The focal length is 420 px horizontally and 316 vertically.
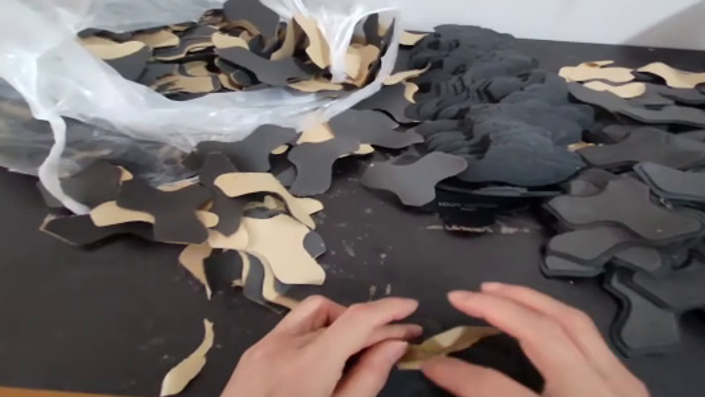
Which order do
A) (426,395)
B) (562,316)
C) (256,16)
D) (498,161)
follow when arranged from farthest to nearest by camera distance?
(256,16) > (498,161) > (426,395) > (562,316)

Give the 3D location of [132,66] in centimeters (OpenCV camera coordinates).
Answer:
(-16.5, -13.2, 31.1)

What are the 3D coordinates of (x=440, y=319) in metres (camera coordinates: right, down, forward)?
(0.059, 0.102, 0.292)

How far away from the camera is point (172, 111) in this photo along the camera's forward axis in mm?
304

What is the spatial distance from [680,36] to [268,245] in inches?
24.67

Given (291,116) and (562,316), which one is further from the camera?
(291,116)

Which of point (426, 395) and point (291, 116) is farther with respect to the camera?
point (291, 116)

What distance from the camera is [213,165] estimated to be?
0.34 meters

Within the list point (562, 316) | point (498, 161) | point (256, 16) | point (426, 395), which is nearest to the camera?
point (562, 316)

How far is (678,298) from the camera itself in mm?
274

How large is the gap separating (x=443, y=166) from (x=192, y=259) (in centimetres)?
20.4

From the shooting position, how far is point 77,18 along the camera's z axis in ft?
0.92

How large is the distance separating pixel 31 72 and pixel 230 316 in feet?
0.80

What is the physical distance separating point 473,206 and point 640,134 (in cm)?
17.2

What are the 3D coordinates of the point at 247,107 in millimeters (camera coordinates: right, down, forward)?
(-90, -105, 356)

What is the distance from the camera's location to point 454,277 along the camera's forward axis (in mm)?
314

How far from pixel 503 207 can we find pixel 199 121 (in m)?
0.26

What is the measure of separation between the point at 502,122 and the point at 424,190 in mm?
107

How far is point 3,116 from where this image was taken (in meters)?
0.30

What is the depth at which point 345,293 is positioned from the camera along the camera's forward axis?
30.8 centimetres

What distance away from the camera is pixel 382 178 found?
0.35 m

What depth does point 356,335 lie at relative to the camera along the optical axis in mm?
230
